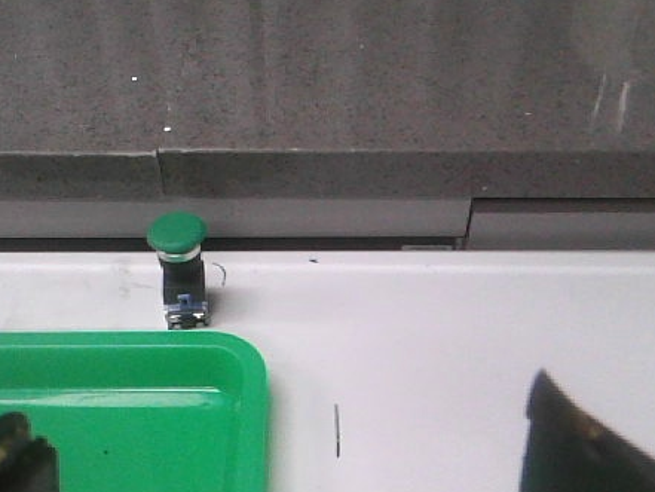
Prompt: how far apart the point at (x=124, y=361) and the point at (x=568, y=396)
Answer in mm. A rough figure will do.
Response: Approximately 276 millimetres.

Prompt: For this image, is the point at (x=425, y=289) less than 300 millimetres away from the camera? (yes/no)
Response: No.

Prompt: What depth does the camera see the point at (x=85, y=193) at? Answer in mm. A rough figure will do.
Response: Approximately 522 millimetres.

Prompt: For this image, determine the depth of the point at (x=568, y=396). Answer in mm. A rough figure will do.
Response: Approximately 465 millimetres.

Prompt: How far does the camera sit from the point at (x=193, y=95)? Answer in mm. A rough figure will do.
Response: Approximately 564 millimetres.

